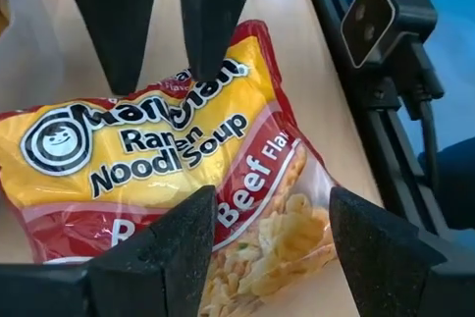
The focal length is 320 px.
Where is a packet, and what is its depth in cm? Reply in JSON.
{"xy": [95, 161], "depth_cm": 10.2}
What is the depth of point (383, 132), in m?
0.177
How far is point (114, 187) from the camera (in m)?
0.100
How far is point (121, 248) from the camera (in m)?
0.064
